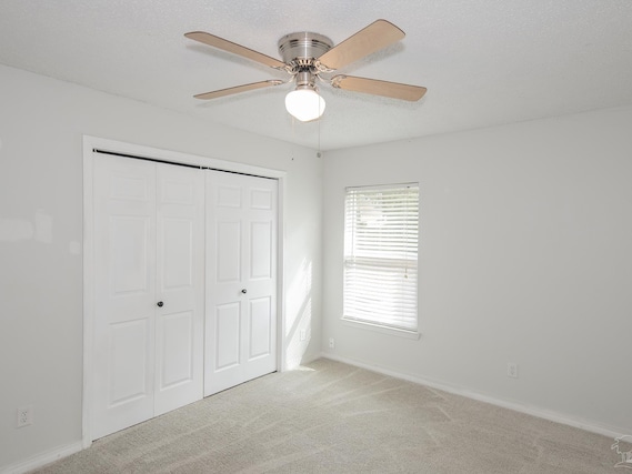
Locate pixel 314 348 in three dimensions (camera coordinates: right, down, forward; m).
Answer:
(-0.01, 1.34, 4.71)

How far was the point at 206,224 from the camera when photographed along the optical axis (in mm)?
3534

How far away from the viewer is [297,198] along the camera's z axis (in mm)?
4409

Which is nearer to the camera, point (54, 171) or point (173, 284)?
point (54, 171)

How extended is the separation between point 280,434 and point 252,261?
167 cm

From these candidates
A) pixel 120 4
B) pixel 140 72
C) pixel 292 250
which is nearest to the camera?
pixel 120 4

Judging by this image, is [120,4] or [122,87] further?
[122,87]

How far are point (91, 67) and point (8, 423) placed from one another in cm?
226

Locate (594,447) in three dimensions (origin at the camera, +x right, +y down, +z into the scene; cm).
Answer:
(202, 153, 281)

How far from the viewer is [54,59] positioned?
2.31 metres

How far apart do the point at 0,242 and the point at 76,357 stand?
2.98 ft

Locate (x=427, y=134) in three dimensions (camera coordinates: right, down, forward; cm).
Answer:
(111, -102, 388)

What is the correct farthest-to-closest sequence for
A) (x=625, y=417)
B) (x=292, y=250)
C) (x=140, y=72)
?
(x=292, y=250), (x=625, y=417), (x=140, y=72)

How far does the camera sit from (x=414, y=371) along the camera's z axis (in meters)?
4.03

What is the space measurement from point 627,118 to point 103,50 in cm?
361

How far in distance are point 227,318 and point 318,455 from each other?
155 centimetres

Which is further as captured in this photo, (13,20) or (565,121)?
(565,121)

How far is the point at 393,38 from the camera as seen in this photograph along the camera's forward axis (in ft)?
4.45

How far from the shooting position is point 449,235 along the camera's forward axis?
3.81 meters

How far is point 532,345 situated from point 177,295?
3079 millimetres

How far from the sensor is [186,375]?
3.41 m

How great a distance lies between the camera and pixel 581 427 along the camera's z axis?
121 inches

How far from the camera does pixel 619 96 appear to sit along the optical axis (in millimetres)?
2730
